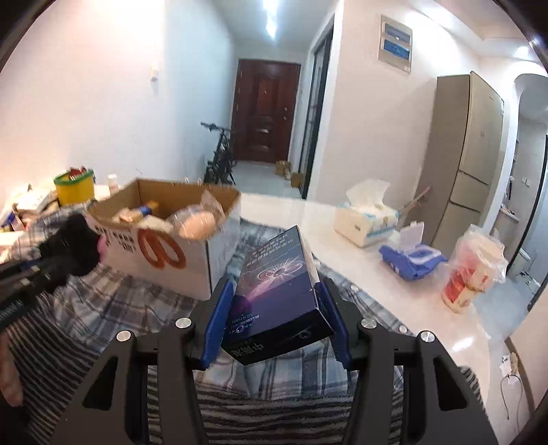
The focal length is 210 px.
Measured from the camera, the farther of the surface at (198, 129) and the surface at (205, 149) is the surface at (205, 149).
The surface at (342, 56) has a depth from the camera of 1.1 metres.
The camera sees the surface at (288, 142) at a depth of 3.9 metres.
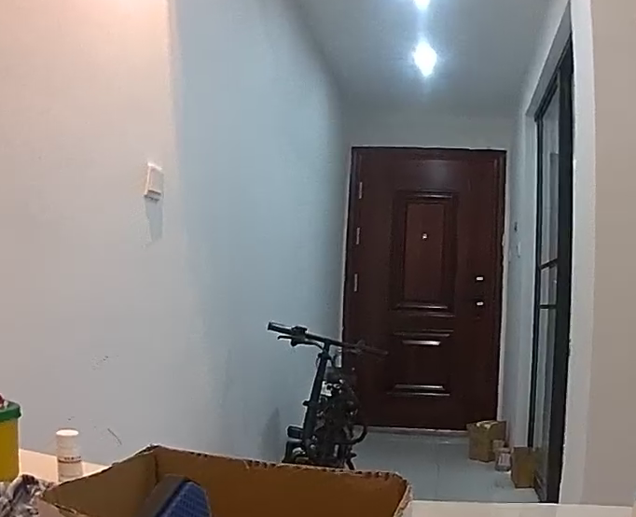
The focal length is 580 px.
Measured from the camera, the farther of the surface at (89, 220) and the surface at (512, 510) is the surface at (89, 220).
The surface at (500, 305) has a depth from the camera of 4.1 metres.
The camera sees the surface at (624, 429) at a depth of 1.4 metres.
